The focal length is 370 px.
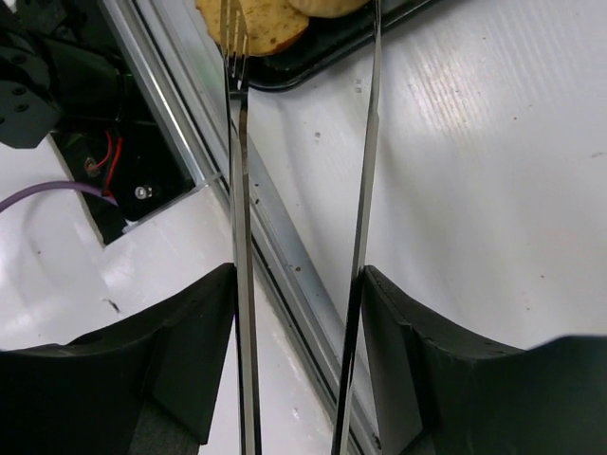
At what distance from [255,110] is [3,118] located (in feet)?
0.465

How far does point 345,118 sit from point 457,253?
0.113 metres

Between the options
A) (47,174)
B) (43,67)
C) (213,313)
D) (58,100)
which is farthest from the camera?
(47,174)

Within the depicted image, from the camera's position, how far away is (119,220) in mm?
313

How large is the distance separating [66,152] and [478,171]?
32.6cm

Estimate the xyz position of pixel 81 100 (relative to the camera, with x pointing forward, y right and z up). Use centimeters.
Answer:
(24.4, -15.3, 8.2)

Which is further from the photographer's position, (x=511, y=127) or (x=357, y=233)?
(x=357, y=233)

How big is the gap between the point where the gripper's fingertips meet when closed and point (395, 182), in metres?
0.119

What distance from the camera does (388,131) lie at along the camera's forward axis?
0.237 m

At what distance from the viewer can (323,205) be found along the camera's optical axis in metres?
0.259

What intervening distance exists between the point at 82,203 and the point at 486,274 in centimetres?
32.8

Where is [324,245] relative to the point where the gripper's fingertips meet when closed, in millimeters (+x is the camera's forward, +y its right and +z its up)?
(115, 15, 5)

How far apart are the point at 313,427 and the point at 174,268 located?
168 mm

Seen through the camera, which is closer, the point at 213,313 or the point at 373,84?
the point at 213,313

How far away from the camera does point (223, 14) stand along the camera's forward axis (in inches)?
8.56

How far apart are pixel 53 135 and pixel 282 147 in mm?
211

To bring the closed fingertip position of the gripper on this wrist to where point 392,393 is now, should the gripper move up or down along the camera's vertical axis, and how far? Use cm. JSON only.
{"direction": "down", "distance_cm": 2.2}

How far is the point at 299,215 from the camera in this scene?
265 millimetres

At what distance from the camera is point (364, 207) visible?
24.7cm

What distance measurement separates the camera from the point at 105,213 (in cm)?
31.7

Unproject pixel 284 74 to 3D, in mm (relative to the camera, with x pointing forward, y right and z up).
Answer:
(238, -18, 97)

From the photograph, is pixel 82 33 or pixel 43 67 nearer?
pixel 43 67

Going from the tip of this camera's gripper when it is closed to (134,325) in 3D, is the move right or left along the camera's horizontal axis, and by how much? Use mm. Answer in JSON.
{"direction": "left", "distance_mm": 35}

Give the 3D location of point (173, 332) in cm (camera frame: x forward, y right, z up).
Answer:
(8.3, -3.1, -2.4)

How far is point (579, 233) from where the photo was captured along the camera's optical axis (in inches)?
8.48

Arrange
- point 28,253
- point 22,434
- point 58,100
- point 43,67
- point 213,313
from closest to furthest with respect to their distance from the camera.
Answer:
1. point 22,434
2. point 213,313
3. point 43,67
4. point 58,100
5. point 28,253

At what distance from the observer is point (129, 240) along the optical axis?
0.312 m
